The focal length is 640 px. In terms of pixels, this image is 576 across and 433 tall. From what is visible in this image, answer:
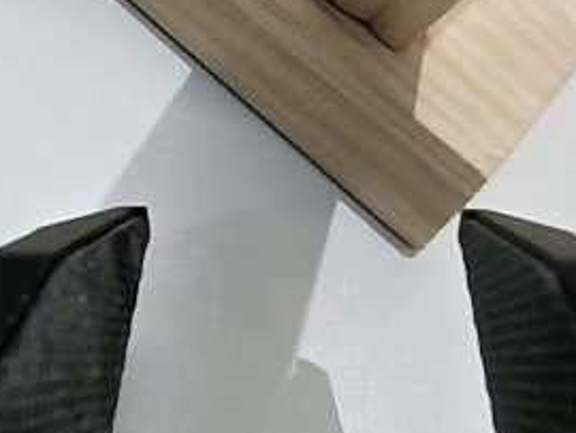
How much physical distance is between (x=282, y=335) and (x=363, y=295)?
2.1cm

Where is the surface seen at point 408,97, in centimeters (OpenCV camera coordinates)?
(2.5, -2.5, 13.4)

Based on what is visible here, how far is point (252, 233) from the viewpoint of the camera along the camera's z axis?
12.9 cm

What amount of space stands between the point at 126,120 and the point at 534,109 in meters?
0.09

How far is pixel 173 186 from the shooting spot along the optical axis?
5.08 inches

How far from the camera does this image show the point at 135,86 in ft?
0.46

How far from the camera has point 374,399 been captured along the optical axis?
118 millimetres

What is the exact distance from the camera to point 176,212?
126 mm

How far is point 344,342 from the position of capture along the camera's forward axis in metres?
0.12

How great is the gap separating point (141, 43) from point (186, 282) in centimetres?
6.3

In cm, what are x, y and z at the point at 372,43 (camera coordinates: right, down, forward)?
(1.9, -3.8, 14.1)

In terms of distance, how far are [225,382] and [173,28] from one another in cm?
8.6

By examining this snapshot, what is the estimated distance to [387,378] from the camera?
122 mm

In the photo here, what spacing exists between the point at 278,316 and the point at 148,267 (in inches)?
1.01

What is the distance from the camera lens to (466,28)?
16.2 centimetres

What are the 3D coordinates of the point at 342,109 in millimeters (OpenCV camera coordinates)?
(12, -23, 137)

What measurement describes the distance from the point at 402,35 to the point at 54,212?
81mm

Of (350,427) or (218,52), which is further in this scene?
(218,52)

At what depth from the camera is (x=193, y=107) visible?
14.4cm
